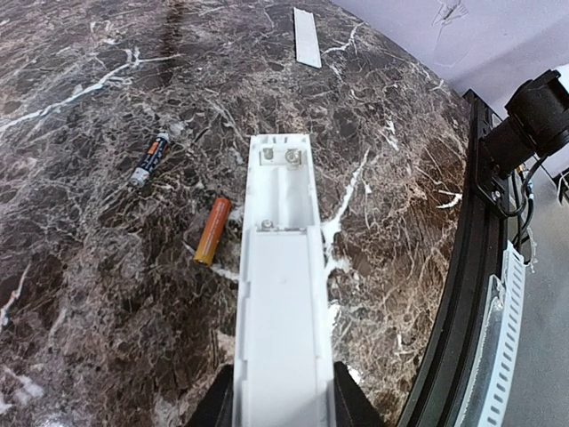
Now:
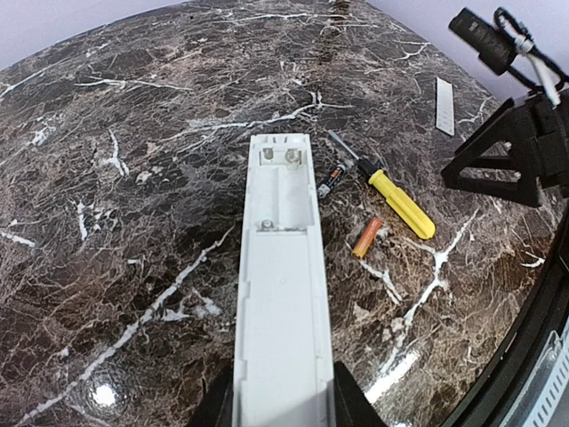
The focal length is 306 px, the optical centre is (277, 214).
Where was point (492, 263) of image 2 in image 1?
[402, 216]
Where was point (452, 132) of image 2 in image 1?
[318, 64]
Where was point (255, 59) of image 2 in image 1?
[60, 27]
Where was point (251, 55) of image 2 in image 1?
[56, 25]
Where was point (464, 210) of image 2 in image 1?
[350, 155]
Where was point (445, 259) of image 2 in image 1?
[338, 228]
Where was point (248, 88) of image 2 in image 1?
[46, 65]
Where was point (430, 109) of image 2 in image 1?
[287, 42]
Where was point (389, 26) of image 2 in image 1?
out of view
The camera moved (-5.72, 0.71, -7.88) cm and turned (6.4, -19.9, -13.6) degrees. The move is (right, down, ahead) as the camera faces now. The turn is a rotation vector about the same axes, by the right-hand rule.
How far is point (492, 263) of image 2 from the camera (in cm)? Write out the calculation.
Match in image 1: (402, 216)
Lens distortion: too large to triangulate
Depth ≈ 26.9 cm
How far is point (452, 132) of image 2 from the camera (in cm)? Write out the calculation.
Match in image 1: (318, 64)
Lens distortion: too large to triangulate
Depth ≈ 36.2 cm
